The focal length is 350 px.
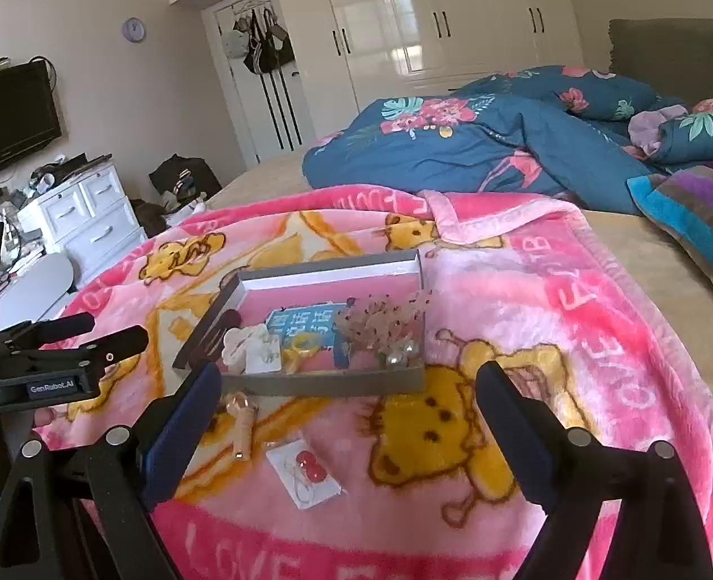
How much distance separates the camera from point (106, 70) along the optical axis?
4.885 ft

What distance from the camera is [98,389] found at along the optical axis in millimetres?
139

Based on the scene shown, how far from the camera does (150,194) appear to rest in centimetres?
208.4

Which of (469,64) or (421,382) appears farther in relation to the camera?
(469,64)

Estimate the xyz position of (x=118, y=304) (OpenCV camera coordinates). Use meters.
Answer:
(-0.506, 0.038, 0.608)

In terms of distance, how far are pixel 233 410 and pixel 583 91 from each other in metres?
1.25

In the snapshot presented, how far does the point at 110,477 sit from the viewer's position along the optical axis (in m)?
0.06

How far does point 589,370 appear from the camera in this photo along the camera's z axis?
285 mm

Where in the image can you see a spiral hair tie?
[243,428]

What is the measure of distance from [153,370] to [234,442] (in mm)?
225

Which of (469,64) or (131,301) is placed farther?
(469,64)

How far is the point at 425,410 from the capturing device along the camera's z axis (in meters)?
0.31

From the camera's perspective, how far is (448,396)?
319 mm

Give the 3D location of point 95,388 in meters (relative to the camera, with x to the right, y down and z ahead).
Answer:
(-0.136, 0.054, 0.137)

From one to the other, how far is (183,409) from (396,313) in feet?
0.92

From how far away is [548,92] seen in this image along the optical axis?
0.83 metres

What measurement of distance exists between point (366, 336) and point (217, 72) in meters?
3.66

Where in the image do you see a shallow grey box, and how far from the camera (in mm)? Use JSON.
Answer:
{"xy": [329, 384], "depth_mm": 343}

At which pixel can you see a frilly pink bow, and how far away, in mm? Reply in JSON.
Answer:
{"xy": [380, 323], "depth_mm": 331}

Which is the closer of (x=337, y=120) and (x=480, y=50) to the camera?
(x=480, y=50)
